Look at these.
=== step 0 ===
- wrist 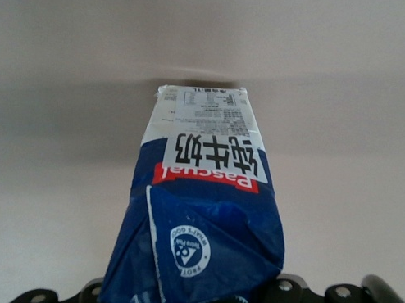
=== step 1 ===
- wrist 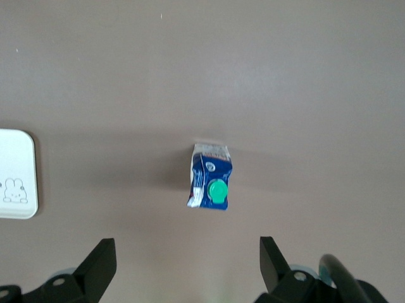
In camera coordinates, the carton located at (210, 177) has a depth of 15 inches.
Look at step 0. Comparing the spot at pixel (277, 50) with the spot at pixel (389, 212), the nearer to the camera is the spot at pixel (277, 50).
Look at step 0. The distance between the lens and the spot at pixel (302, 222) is 15 inches.
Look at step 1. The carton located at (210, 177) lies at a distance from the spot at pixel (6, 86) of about 20 inches.
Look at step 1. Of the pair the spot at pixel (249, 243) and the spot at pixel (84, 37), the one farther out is the spot at pixel (249, 243).
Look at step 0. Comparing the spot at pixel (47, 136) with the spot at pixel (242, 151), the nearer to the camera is the spot at pixel (242, 151).
